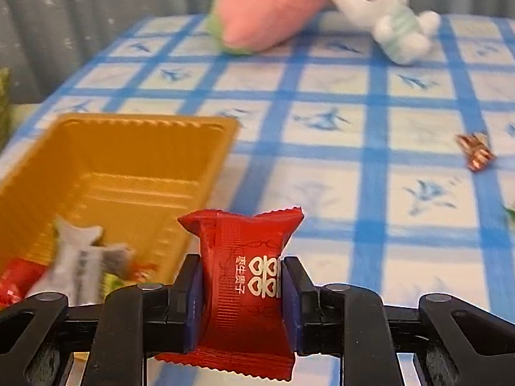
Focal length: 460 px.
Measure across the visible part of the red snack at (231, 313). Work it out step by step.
Actual size ~ 4.9 cm
Opposite edges: (223, 370), (247, 216)
Size in pixels = sqrt((247 - 223)**2 + (370 - 216)**2) = 156 px
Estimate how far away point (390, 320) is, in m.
0.087
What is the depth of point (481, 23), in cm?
72.7
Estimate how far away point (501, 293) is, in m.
0.313
